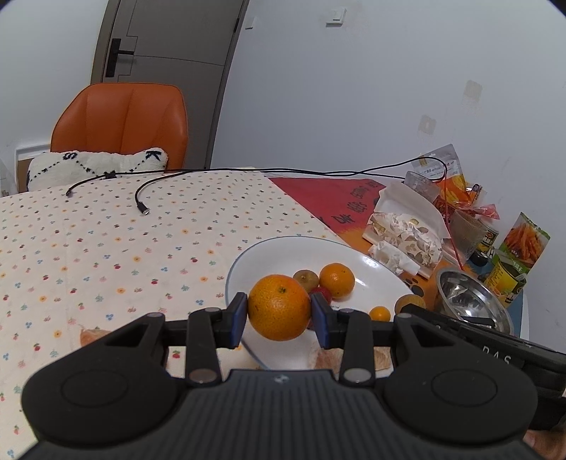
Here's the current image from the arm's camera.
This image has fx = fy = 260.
[request] To get to the metal bowl at (x=462, y=296), must the white plate at (x=283, y=254) move right or left in the picture?
[reply] Right.
[request] Considering the gripper fingers open to 23 mm, is the small orange at (x=335, y=277) too wide to fit between them? (yes/no)
[reply] Yes.
[request] Tell me whether the small orange at (x=335, y=277) is left or right of the metal bowl at (x=462, y=296) in the image.
[reply] Left.
